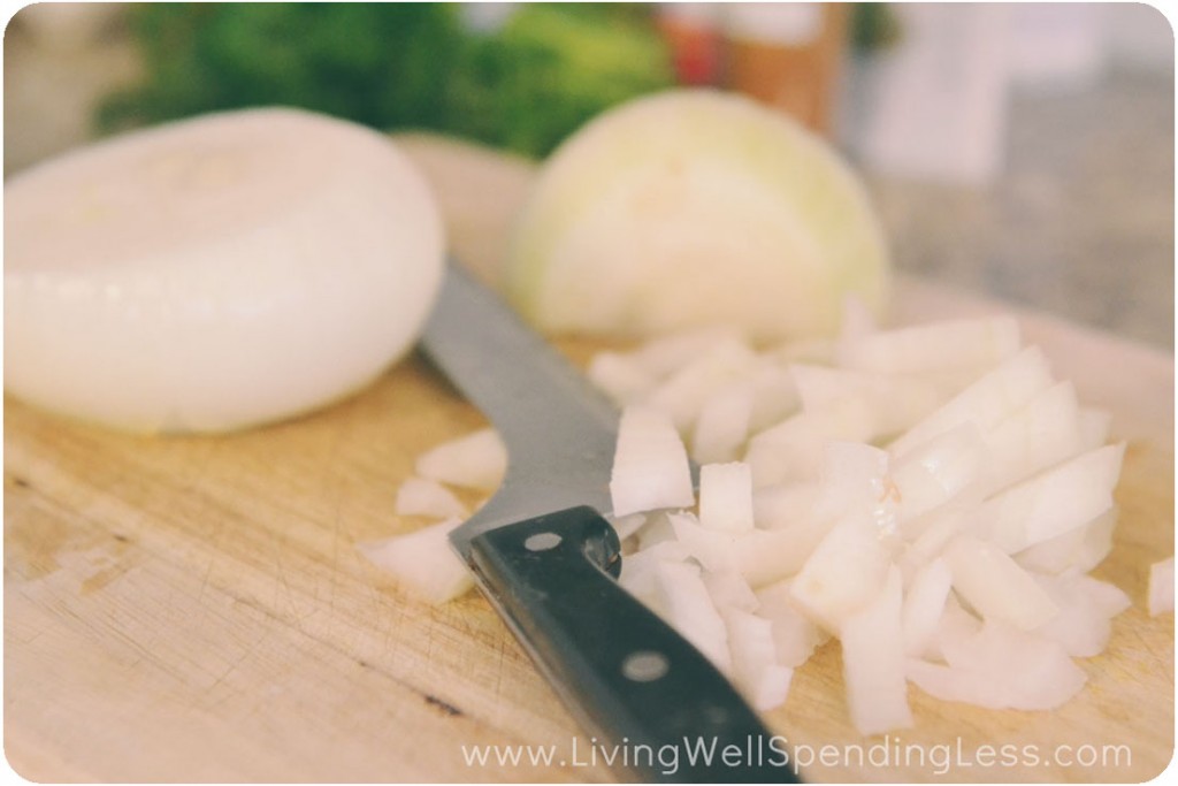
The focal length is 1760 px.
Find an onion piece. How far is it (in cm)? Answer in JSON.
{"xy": [1002, 672], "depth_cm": 32.9}
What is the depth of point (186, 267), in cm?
38.6
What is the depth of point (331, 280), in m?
0.400
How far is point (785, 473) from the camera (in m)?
0.370
